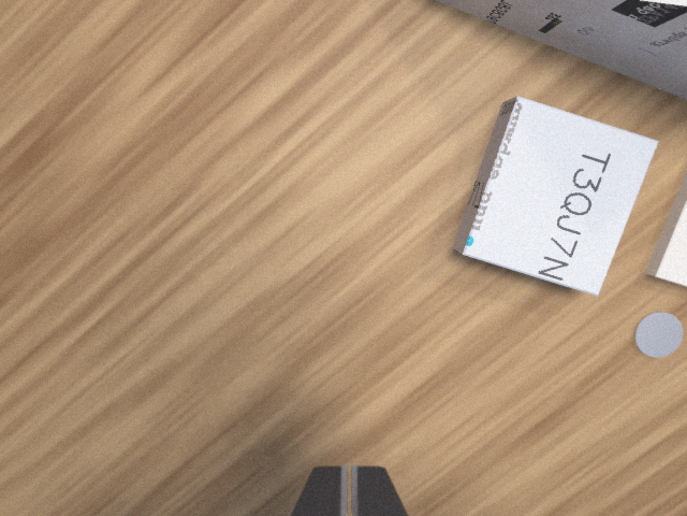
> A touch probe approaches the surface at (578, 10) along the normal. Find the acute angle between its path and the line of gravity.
90 deg
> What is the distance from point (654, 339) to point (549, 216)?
8.3cm
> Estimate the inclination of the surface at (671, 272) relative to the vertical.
90 deg
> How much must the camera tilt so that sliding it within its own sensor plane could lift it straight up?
81 deg
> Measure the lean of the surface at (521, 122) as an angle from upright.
90 deg
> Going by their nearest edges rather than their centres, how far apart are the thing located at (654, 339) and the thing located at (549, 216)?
3.3cm
